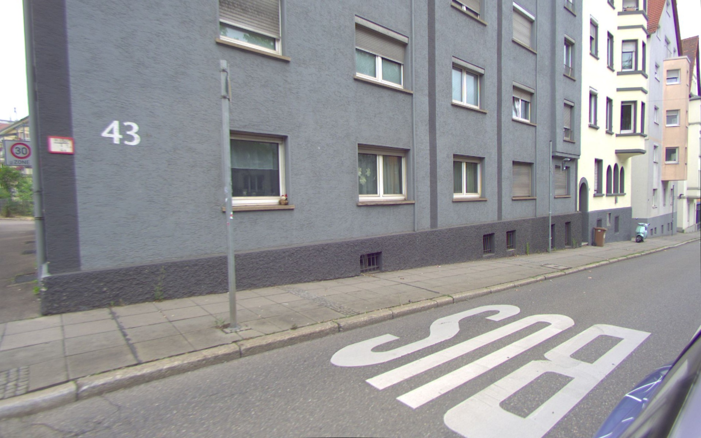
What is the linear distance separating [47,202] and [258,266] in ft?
9.87

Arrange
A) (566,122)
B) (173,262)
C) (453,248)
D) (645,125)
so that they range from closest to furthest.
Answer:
(173,262), (453,248), (566,122), (645,125)

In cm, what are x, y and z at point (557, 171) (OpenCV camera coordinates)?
(883, -175, 1511)

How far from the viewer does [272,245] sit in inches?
259

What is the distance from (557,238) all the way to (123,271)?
15584mm

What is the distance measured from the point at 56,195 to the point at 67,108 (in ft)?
3.56

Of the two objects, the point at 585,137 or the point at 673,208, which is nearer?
the point at 585,137

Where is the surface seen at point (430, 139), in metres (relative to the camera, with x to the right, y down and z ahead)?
(2.24, -1.91, 9.56)

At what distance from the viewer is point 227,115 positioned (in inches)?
162

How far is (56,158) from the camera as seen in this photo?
459 centimetres

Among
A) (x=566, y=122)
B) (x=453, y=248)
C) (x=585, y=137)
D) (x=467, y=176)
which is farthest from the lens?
(x=585, y=137)

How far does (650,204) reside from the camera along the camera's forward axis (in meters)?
25.9

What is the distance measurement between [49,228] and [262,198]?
3091 millimetres

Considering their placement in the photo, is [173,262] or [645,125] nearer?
[173,262]

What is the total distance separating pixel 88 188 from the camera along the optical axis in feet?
15.7

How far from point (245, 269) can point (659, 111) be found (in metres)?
34.4

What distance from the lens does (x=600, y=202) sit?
18.8 meters

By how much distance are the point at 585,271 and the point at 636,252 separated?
23.0 ft

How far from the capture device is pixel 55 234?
4601mm

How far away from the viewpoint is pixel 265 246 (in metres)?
6.49

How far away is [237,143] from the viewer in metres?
6.57

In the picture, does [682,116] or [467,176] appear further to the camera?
[682,116]

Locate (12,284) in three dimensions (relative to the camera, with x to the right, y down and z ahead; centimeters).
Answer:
(-517, 105, 562)
